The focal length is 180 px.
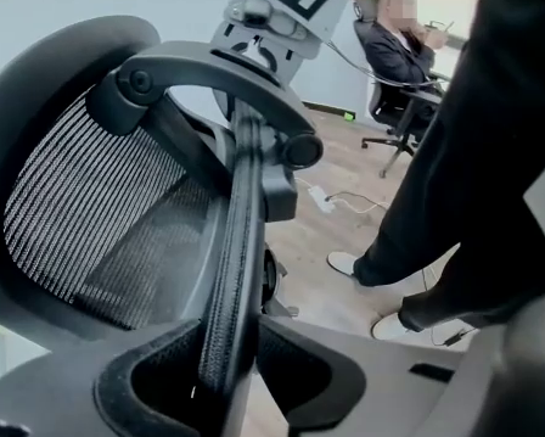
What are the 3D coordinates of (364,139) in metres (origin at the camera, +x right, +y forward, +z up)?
(0.846, 1.599, 0.711)

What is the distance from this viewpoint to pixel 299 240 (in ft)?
4.024

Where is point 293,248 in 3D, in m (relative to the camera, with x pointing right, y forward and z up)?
(0.141, 1.200, -0.196)

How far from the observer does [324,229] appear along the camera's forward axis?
49.22 inches

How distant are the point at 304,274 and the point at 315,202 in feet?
1.778

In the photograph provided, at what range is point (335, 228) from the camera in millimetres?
1247

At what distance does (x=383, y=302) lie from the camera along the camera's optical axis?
95.2 cm

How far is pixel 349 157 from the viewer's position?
5.227 ft

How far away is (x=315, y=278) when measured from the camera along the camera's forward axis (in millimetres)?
1078

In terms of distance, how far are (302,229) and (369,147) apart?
107.1cm

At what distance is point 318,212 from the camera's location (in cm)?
132.8

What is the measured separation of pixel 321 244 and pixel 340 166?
0.742m

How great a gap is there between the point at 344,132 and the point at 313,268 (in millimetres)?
1444

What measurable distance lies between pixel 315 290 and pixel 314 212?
54.5 cm

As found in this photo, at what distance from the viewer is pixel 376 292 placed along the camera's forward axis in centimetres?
98.7

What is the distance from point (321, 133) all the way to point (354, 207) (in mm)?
944

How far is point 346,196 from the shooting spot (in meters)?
1.374

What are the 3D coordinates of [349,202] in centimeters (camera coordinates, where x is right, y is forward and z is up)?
(56.1, 134.0, 11.8)
